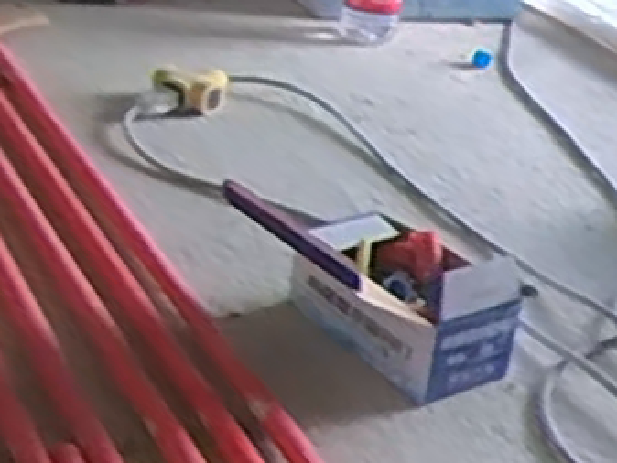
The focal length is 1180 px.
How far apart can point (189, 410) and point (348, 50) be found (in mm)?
954

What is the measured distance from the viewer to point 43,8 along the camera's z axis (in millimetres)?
1731

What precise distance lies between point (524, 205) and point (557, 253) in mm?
117

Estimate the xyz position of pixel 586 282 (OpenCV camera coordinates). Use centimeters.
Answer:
(26.7, 4.9, 112.7)

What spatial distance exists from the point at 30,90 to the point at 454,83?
0.596 meters

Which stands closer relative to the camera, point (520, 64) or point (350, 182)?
point (350, 182)

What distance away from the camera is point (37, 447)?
0.781m

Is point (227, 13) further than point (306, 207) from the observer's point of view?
Yes

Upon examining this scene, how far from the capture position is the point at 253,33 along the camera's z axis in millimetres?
1721

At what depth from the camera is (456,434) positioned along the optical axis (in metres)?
0.892

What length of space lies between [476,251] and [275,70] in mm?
540

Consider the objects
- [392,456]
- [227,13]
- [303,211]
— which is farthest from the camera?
[227,13]

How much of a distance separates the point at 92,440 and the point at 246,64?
0.867 meters

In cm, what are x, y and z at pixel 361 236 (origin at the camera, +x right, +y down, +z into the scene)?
(4.6, 0.5, 102.0)

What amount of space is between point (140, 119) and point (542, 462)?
0.698m

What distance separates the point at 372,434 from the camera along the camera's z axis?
0.876m

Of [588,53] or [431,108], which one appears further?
[588,53]

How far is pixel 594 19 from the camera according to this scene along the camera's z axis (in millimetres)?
1894

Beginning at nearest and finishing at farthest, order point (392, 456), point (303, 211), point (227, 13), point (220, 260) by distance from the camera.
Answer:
point (392, 456) < point (220, 260) < point (303, 211) < point (227, 13)

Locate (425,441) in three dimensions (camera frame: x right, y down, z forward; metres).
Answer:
(0.087, 0.156, 0.878)

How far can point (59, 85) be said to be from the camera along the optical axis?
4.793 ft

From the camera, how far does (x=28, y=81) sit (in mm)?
1477

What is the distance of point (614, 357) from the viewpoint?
39.98 inches
